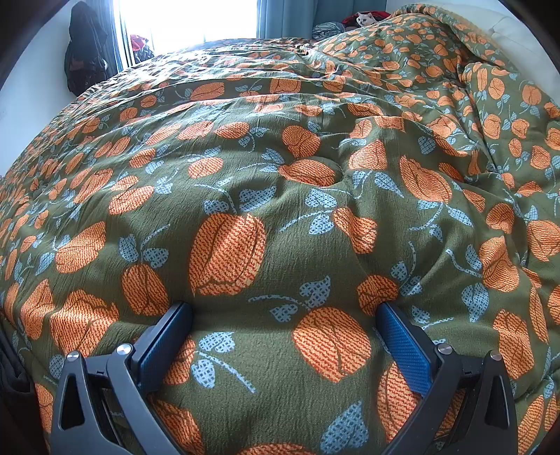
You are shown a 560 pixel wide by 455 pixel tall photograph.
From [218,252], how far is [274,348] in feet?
0.164

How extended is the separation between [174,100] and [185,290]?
30.7cm

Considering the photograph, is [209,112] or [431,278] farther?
[209,112]

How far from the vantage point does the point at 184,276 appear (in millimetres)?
98

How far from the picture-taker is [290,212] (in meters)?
0.108

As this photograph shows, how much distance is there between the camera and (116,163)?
0.504 ft

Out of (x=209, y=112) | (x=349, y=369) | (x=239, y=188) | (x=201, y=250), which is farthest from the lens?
(x=209, y=112)

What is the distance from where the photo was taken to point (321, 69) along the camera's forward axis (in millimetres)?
365

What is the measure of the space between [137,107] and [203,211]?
0.312 meters

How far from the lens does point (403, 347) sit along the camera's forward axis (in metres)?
0.072

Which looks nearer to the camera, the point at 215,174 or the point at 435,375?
the point at 435,375

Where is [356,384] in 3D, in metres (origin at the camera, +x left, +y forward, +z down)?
(-0.029, 0.068, 0.057)

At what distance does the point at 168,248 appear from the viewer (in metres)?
0.098

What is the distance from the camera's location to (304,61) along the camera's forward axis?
41.0 centimetres

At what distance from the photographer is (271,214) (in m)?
0.107

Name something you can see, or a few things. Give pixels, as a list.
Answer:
- white cat (364, 18)
- bright window (189, 21)

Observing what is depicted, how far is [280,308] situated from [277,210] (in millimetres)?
49

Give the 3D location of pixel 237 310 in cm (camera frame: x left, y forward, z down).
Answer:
(2.0, 9.1, 3.1)
